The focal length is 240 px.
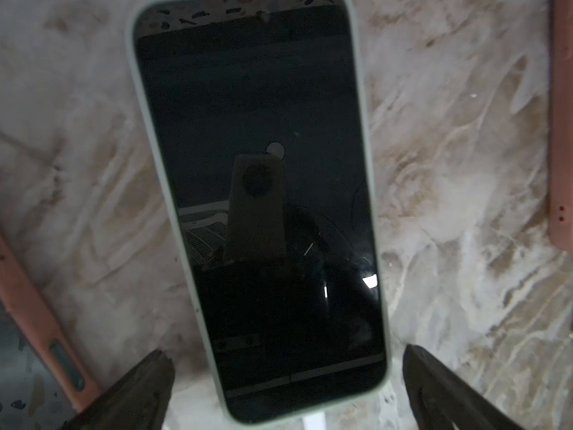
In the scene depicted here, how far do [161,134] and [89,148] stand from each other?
0.029m

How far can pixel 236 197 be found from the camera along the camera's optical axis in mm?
84

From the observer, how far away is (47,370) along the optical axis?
85mm

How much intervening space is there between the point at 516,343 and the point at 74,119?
0.699 ft

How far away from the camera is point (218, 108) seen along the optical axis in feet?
0.262

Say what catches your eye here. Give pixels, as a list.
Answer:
- white charging cable plug [313,421]
- phone [256,187]

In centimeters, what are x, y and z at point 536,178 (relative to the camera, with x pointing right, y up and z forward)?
(11.3, 1.5, 10.9)

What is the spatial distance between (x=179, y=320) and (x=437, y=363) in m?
0.095

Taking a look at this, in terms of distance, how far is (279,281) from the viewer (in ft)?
0.293

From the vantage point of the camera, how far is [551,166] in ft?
0.353

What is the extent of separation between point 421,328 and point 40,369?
0.153 meters

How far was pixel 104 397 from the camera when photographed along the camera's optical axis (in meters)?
0.068

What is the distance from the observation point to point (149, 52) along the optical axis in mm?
76

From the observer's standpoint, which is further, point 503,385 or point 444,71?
point 503,385

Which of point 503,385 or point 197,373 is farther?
point 503,385

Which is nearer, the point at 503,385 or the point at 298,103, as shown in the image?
the point at 298,103

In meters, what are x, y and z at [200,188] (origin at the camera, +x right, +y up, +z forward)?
(-0.029, 0.008, 0.081)

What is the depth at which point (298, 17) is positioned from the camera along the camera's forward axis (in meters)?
0.081
